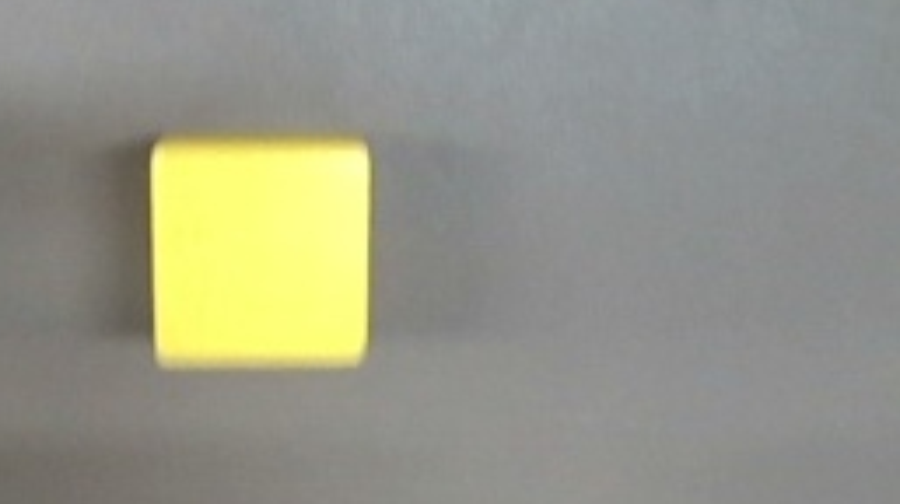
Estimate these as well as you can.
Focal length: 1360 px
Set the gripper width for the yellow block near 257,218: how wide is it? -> 4.8 centimetres
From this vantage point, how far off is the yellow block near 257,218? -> 30.3 centimetres
